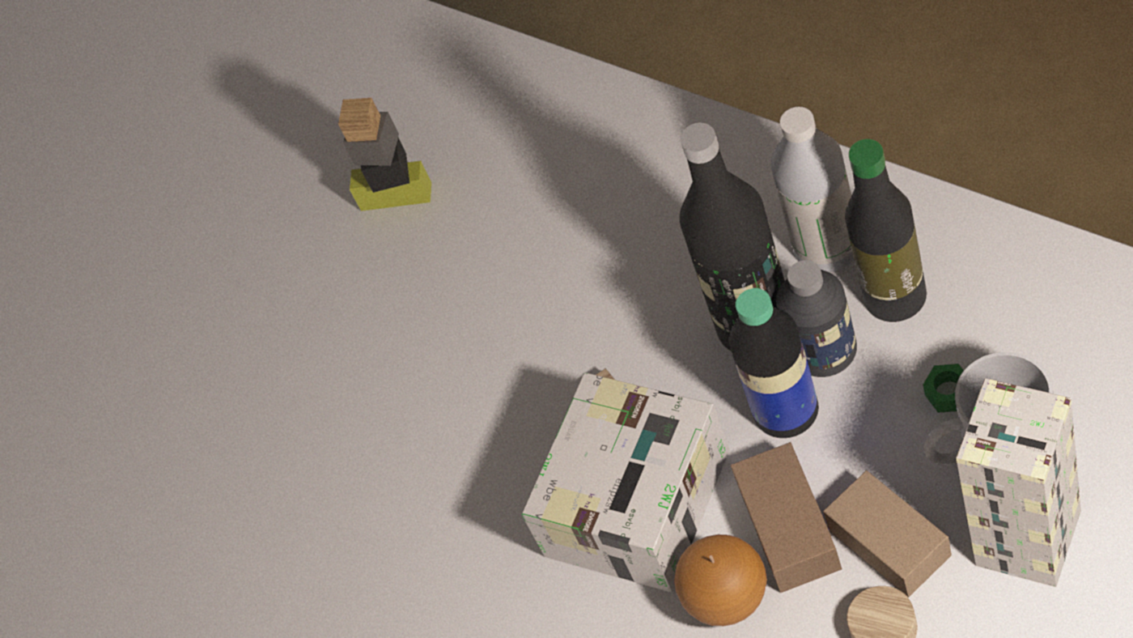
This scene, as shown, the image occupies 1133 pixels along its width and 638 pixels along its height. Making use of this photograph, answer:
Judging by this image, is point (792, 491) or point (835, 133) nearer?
point (792, 491)

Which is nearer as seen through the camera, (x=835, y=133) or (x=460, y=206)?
(x=460, y=206)

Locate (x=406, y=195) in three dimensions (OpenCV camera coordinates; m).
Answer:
(-0.164, -0.126, 2.279)

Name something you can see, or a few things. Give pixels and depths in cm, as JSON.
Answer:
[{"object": "bottle", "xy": [819, 317], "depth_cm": 199.5}]

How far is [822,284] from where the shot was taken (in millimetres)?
1991

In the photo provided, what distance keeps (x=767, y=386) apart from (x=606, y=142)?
16.32 inches

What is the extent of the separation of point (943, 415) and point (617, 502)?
31.5 centimetres

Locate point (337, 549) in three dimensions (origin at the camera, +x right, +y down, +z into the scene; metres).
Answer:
(-0.216, 0.217, 2.098)

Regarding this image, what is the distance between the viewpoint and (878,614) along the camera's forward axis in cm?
190.8

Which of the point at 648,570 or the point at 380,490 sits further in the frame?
the point at 380,490

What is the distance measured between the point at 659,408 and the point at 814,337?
0.156 metres

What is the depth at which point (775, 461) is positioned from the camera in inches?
78.30

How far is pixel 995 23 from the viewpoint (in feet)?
10.768

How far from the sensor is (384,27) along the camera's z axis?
2432mm

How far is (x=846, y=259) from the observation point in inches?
83.60

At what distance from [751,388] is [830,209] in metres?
0.192

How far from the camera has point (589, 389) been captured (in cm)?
202.1

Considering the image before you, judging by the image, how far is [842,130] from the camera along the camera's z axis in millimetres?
3245
